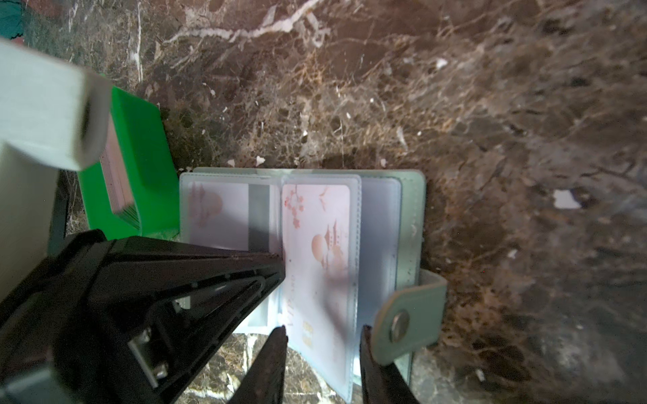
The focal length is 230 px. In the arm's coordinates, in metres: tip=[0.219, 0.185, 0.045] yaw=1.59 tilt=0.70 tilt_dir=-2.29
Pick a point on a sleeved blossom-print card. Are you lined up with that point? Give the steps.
Sleeved blossom-print card: at (315, 224)
Going straight down, the gripper lands at: (334, 324)
Error right in the image ≈ -0.012 m
Error up in the image ≈ 0.043 m
Image right, in the arm's axes = (cos(yaw), sin(yaw)) = (cos(1.59), sin(1.59)) = (-0.019, 1.000)
Image up, in the arm's axes = (-sin(yaw), cos(yaw)) = (-1.000, -0.019)
Move = error right × image right + error up × image up = -0.012 × (-0.019, 1.000) + 0.043 × (-1.000, -0.019) = (-0.043, -0.013) m
New position = tip + move = (0.219, 0.185) + (-0.043, -0.013) = (0.176, 0.172) m
Distance to move = √((-0.043)² + (-0.013)²) = 0.045 m
Lined up (within 0.02 m)? 0.045 ≥ 0.02, so no
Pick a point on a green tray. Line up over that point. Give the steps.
Green tray: at (140, 140)
Going straight down, the gripper lands at: (334, 324)
Error right in the image ≈ -0.167 m
Error up in the image ≈ 0.101 m
Image right, in the arm's axes = (cos(yaw), sin(yaw)) = (cos(1.59), sin(1.59)) = (-0.019, 1.000)
Image up, in the arm's axes = (-sin(yaw), cos(yaw)) = (-1.000, -0.019)
Move = error right × image right + error up × image up = -0.167 × (-0.019, 1.000) + 0.101 × (-1.000, -0.019) = (-0.098, -0.169) m
New position = tip + move = (0.219, 0.185) + (-0.098, -0.169) = (0.121, 0.016) m
Distance to move = √((-0.098)² + (-0.169)²) = 0.195 m
Lined up before moving (within 0.02 m)? 0.195 ≥ 0.02, so no
